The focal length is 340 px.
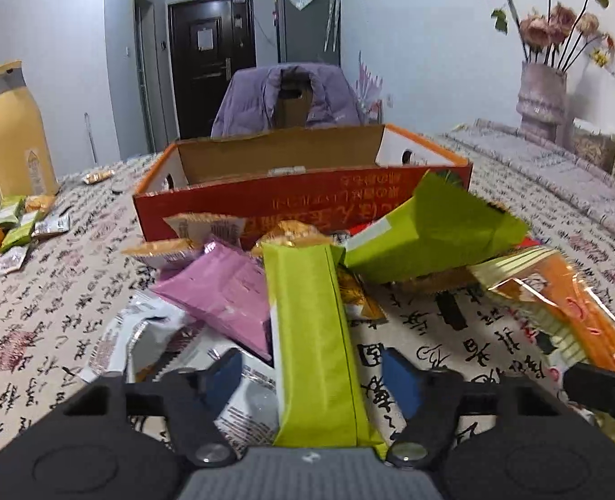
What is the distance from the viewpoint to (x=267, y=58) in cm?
419.4

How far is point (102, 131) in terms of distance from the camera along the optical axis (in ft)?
7.596

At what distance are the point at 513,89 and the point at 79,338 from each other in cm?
123.8

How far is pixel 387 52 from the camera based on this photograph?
5.905ft

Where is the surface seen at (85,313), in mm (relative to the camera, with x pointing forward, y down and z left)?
(240, 51, 190)

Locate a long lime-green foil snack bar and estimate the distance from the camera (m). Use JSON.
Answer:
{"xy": [312, 332], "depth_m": 0.166}

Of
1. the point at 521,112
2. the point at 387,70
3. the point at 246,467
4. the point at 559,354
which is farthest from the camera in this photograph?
the point at 387,70

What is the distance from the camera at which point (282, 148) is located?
492 millimetres

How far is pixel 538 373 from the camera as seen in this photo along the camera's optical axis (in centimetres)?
17.0

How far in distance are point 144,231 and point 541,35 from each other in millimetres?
773

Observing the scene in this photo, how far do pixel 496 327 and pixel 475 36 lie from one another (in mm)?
1266

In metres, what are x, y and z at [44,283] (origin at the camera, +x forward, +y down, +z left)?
(0.279, 0.030, 0.281)

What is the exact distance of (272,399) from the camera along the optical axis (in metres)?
0.158

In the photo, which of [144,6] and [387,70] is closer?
[387,70]

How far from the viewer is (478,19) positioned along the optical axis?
0.926 meters

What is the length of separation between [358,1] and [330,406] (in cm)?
277.4

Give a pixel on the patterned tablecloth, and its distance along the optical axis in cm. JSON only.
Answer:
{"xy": [44, 296], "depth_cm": 26.0}

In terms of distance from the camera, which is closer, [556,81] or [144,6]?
[556,81]

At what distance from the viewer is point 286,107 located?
123.9 cm

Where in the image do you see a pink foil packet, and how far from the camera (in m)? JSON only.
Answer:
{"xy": [221, 294], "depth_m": 0.191}
